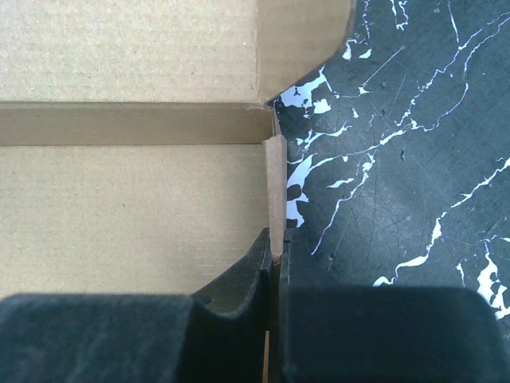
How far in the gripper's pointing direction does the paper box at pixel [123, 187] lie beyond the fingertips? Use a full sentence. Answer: Ignoring sideways offset, the paper box is ahead of the fingertips along the gripper's axis by 2.5 cm.
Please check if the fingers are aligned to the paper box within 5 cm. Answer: no
